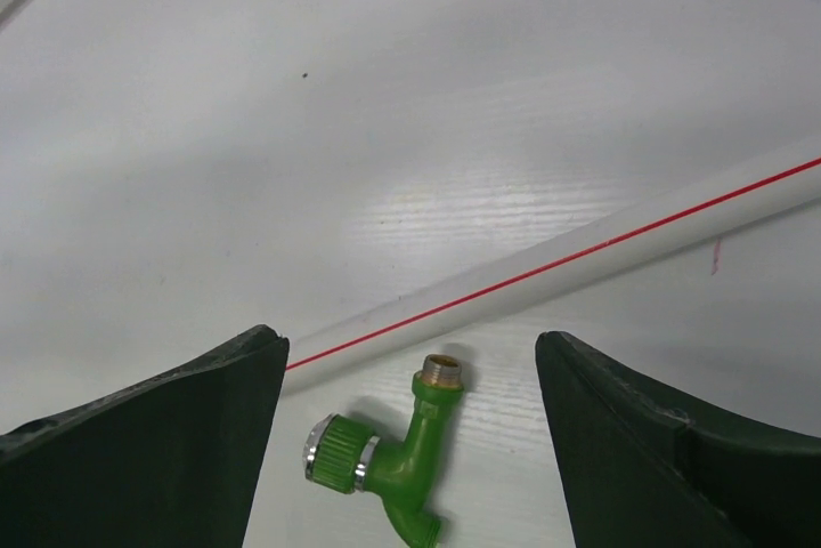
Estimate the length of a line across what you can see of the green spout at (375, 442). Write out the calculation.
Physical span ≈ 7.1 cm
Endpoints: (311, 432), (440, 454)
Span in the image = √((440 - 311)² + (454 - 432)²) = 131 px
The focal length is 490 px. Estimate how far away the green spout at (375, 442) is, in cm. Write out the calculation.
Distance from the camera = focal length · physical span / span in the image = 490 · 7.1 / 131 = 26.6 cm
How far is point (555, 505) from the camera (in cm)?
25.4
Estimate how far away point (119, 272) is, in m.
0.368
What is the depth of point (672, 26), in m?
0.230
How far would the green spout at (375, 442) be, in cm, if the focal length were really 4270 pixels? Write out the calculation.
Distance from the camera = focal length · physical span / span in the image = 4270 · 7.1 / 131 = 231.4 cm
